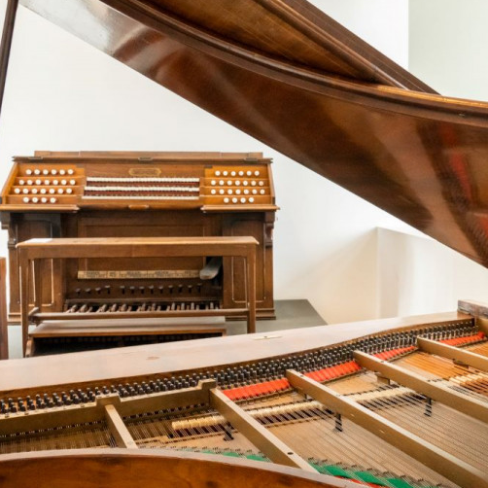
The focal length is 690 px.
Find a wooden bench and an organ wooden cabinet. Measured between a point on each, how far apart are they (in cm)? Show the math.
Wooden bench: at (128, 252), depth ≈ 354.9 cm
Organ wooden cabinet: at (142, 215), depth ≈ 418.6 cm
Difference in the image plane ≈ 21.1 cm
Depth difference = 418.6 − 354.9 = 63.7 cm
Total distance = √(difference in the image plane² + depth difference²) = √(21.1² + 63.7²) = 67.1 cm
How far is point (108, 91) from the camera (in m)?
4.851
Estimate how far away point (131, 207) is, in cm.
403.9
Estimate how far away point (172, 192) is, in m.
4.205
